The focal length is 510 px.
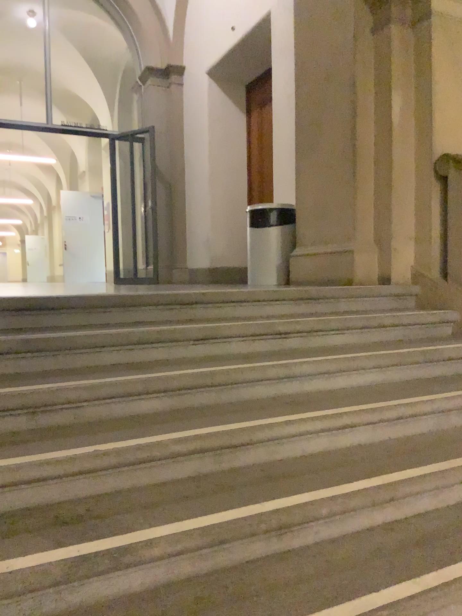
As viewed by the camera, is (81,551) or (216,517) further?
(216,517)

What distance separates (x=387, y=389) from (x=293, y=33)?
3022mm

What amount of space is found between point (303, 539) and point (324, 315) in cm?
154

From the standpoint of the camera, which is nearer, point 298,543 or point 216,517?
point 216,517

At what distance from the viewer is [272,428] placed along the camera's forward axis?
1.97 metres

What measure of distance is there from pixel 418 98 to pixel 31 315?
274 cm

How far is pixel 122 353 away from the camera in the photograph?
2250 millimetres

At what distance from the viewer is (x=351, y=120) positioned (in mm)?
3496

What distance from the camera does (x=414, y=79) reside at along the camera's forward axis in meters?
3.35

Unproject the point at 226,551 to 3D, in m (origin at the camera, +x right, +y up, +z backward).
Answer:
(-0.01, -0.75, -1.52)

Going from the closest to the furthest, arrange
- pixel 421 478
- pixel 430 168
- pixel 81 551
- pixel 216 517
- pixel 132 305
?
pixel 81 551
pixel 216 517
pixel 421 478
pixel 132 305
pixel 430 168

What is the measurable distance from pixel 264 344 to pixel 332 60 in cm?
235

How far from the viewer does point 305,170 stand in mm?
3996

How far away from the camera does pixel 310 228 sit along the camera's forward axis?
3992 mm

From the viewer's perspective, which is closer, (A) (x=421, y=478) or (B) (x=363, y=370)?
(A) (x=421, y=478)

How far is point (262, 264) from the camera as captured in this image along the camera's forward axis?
14.9ft

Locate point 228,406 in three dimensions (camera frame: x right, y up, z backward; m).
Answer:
(-0.01, -0.43, -2.07)

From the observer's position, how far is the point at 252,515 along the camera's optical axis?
152 cm

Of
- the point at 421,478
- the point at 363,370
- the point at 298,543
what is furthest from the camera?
the point at 363,370

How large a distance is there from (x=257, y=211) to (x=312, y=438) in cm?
290

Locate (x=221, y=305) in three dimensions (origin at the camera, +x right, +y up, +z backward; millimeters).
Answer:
(-49, -25, -2896)

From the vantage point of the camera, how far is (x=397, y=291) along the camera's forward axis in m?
3.36

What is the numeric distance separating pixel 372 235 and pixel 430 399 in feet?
4.84
